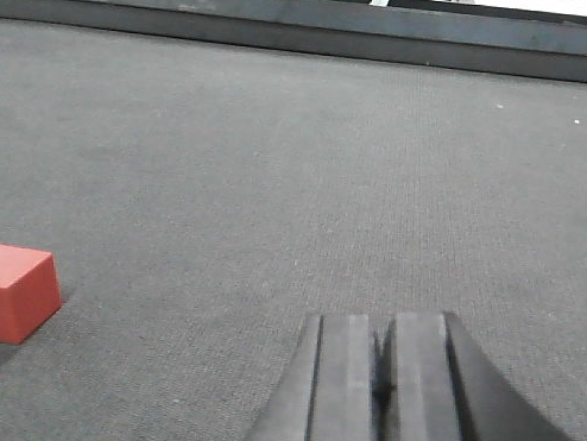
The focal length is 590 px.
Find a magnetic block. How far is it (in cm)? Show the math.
Position in the image: (27, 296)
Opposite edges: (28, 250), (28, 335)
Size in the image = 335 - 250 = 85 px
True size ≈ 4.3 cm
Depth = focal length * true size / size in the image = 590 * 4.3 / 85 = 29.8 cm
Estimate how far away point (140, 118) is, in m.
0.600
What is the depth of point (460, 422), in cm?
8.2
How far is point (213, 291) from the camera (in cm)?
34.9
